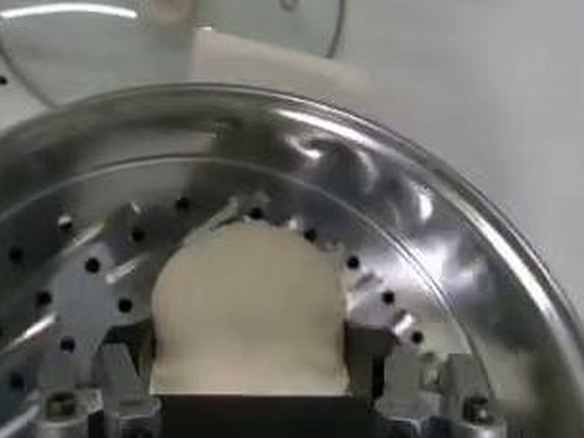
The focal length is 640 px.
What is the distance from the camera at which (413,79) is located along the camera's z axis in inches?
19.90

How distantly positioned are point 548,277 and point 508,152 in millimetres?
283

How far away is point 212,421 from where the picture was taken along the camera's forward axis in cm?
15.4

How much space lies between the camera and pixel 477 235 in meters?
0.260

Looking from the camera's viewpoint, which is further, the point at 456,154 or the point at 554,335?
the point at 456,154

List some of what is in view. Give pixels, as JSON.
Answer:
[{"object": "cream-white pleated baozi", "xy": [243, 306]}]

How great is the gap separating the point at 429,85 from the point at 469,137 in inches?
1.99

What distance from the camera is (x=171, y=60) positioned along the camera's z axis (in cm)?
45.0

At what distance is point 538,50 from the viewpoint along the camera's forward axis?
0.544 metres

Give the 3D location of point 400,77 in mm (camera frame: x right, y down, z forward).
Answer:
(82, -110, 503)

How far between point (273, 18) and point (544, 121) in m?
0.232

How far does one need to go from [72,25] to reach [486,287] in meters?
0.333

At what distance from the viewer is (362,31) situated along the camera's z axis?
0.502m

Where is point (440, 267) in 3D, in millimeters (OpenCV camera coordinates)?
(62, 20, 281)

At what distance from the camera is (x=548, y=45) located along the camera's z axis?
0.548m

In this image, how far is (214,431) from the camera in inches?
5.92
